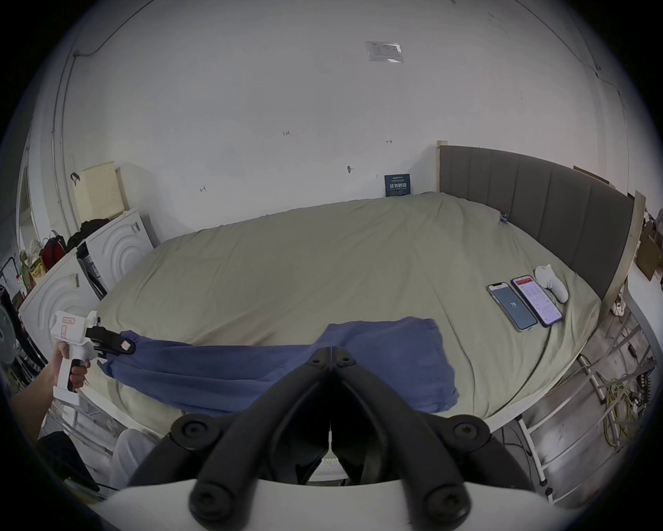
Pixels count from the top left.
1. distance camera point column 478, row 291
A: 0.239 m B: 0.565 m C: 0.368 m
C: 0.368 m
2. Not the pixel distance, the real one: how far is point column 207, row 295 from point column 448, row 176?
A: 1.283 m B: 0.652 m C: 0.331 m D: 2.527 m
A: 1.283 m
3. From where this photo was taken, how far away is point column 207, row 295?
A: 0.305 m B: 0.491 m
B: 0.491 m
